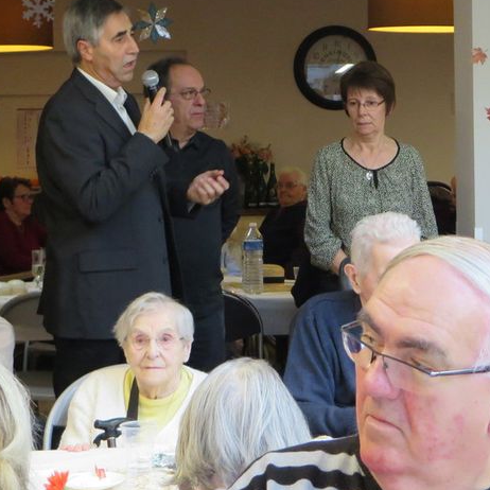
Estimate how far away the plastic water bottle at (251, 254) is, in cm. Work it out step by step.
Edge pixels: (252, 223), (252, 293)
Actual size ~ 34.9 cm
Size in pixels = 293 - 223 = 70 px
Focal length ~ 1270 px
Depth = focal length * actual size / size in pixels = 1270 * 34.9 / 70 = 633.2 cm
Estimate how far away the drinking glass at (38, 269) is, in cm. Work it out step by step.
Edge pixels: (39, 248), (38, 289)
Actual size ~ 23.0 cm
Size in pixels = sqrt((39 - 38)**2 + (289 - 248)**2) = 41 px
Depth = focal length * actual size / size in pixels = 1270 * 23.0 / 41 = 712.4 cm
